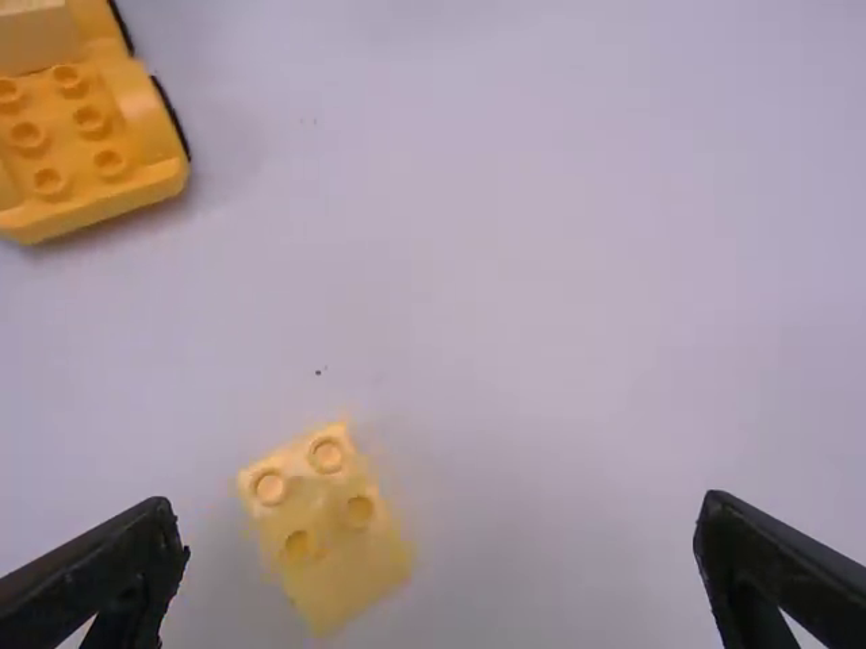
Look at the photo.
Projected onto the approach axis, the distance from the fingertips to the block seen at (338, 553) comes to 1 in.
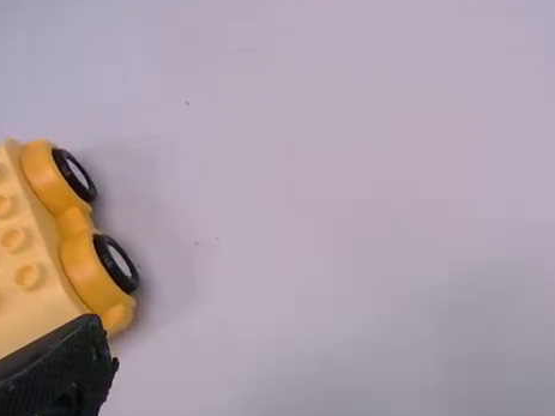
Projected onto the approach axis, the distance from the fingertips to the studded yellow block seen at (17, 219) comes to 3 in.
